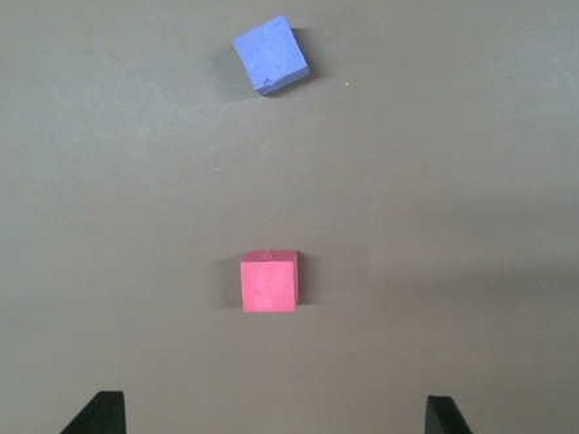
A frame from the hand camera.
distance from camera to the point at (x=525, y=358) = 24.7 inches.
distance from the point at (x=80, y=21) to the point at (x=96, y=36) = 1.0 inches.
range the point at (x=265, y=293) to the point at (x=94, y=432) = 17.8 inches.
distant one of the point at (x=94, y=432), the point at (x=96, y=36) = The point at (x=96, y=36).
